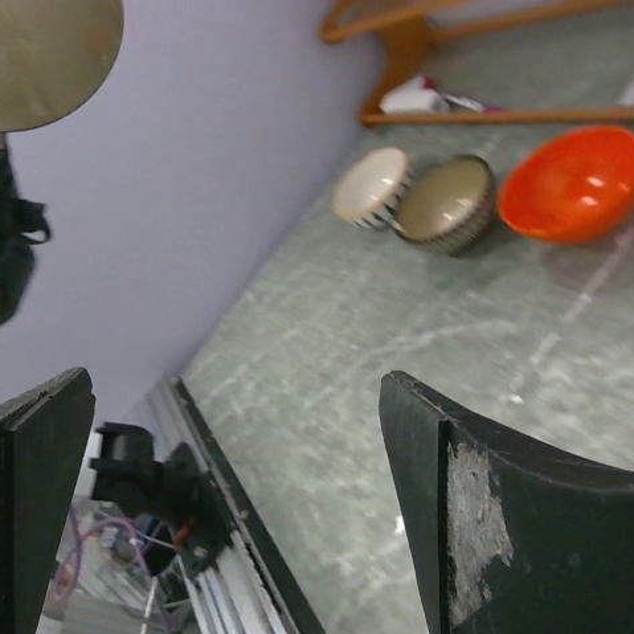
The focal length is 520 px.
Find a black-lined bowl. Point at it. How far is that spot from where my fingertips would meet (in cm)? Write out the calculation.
Where the fingertips would meet: pixel (245, 372), depth ≈ 14.9 cm
Black-lined bowl: pixel (448, 208), depth ≈ 58.5 cm
Ahead = object depth - fingertip depth = 58.5 - 14.9 = 43.6 cm
Right of the fingertips ≈ 21.9 cm
Down from the fingertips ≈ -13.6 cm
Distance = √(ahead² + right² + down²) = √(43.6² + 21.9² + (-13.6)²) = 50.7 cm
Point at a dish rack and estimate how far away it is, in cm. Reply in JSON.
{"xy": [344, 20], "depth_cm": 76.9}
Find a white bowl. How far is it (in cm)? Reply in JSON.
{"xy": [362, 185], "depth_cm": 72.0}
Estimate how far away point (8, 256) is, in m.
0.410
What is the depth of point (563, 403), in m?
0.399
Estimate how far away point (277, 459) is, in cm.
59.6
